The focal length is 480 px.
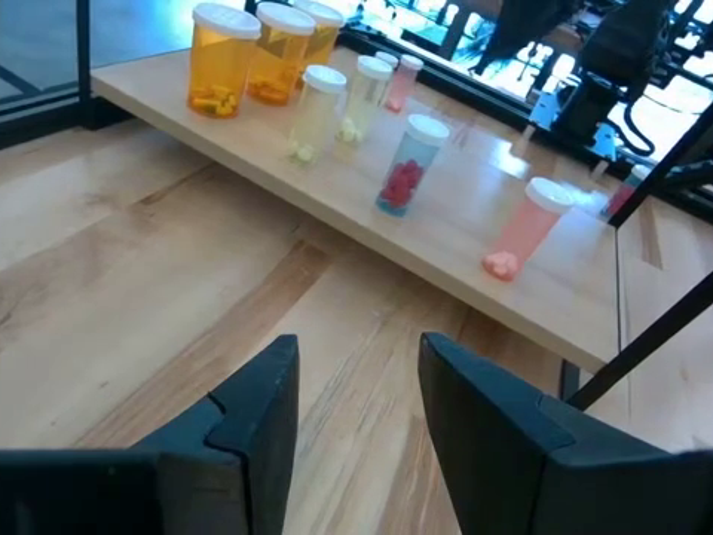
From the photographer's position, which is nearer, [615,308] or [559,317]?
[559,317]

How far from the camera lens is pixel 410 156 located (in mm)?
293

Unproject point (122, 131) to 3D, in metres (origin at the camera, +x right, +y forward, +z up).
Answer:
(-0.179, 0.352, 0.104)

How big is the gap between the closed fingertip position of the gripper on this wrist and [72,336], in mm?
172

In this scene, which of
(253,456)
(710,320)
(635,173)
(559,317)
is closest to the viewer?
(253,456)

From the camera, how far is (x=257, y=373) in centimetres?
8.1

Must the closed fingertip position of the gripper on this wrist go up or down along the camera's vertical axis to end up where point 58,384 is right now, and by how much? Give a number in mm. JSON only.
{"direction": "down", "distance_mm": 31}

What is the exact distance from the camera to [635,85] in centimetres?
62.7

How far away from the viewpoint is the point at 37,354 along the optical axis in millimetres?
203

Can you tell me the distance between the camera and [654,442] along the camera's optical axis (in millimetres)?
311

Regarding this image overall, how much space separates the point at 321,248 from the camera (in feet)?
1.084

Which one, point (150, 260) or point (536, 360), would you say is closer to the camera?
point (150, 260)

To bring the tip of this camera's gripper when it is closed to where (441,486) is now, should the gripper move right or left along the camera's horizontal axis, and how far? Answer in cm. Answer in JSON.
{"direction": "right", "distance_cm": 3.9}

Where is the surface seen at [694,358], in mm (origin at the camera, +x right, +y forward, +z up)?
(265, 399, -72)

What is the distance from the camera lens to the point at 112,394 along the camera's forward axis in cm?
20.3

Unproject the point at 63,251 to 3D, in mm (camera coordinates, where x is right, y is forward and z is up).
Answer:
(-161, 250, 9)

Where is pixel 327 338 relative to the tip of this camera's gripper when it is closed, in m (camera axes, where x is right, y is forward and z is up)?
(-0.017, 0.163, -0.020)

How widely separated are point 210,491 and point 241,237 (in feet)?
0.905

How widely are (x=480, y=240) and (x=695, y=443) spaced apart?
187mm

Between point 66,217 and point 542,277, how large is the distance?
0.299 metres

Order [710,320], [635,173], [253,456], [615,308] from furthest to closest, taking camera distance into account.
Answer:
[635,173] > [710,320] > [615,308] > [253,456]

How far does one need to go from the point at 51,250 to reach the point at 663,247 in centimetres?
57.1

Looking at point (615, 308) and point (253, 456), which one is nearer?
point (253, 456)

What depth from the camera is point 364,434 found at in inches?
9.24

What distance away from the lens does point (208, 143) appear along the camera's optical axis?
307 millimetres

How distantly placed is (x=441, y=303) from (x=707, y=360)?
23.7 cm

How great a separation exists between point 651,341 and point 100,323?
28.1 cm
